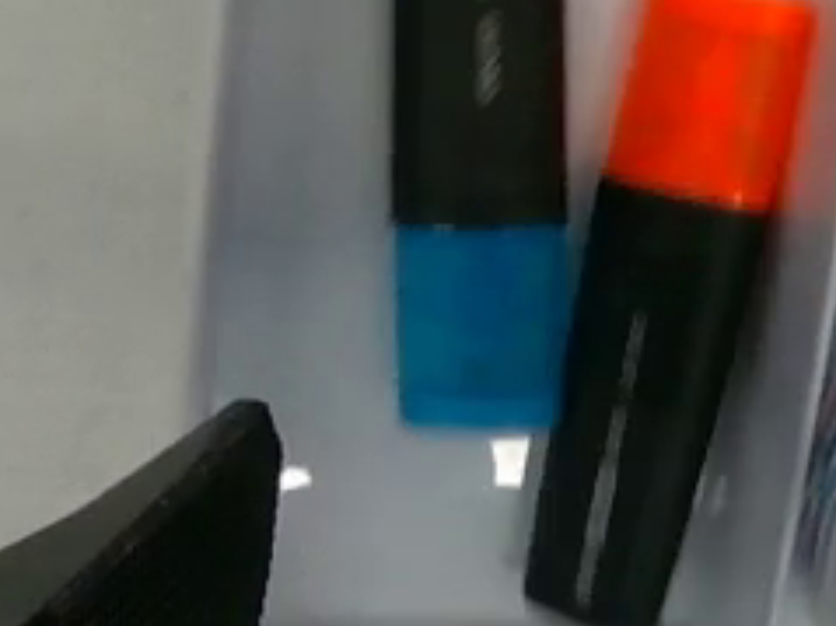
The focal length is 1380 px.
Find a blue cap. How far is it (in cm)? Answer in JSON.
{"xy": [477, 288], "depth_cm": 21.5}
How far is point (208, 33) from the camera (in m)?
0.223
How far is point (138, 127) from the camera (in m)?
0.223
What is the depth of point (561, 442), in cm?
22.6
